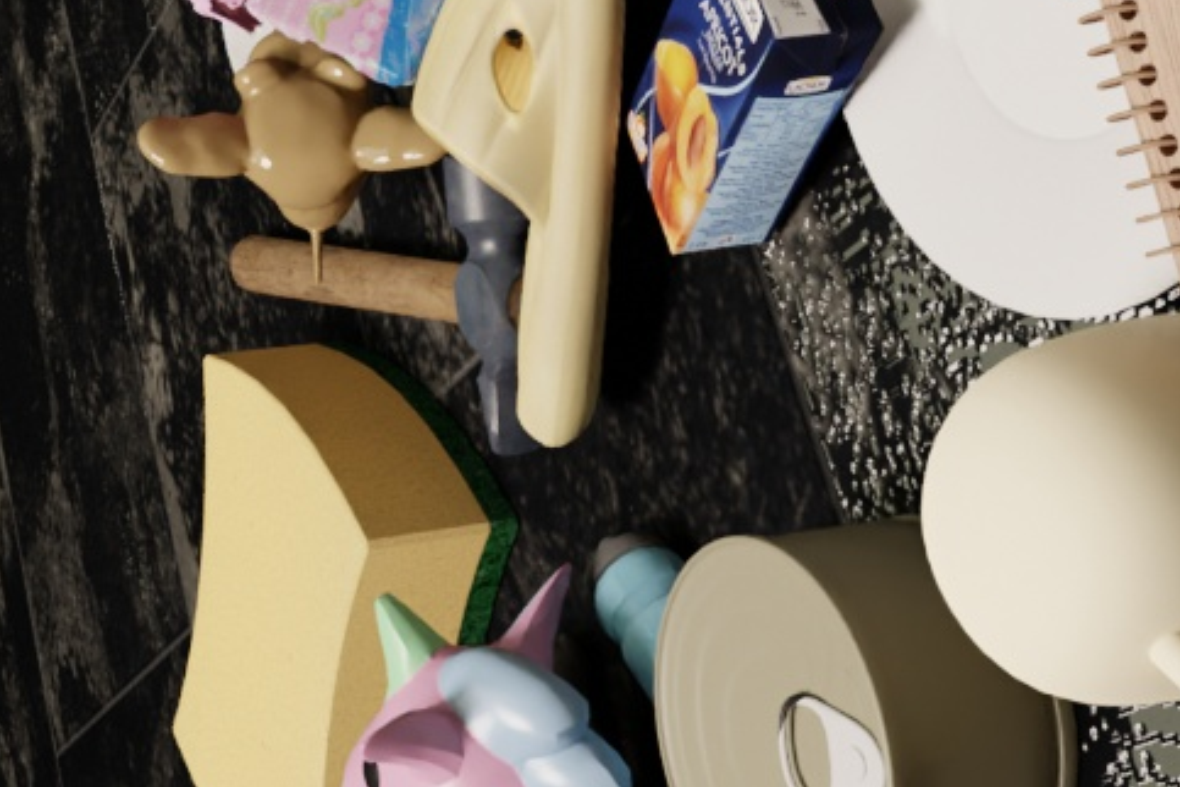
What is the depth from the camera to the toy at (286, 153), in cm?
98.2
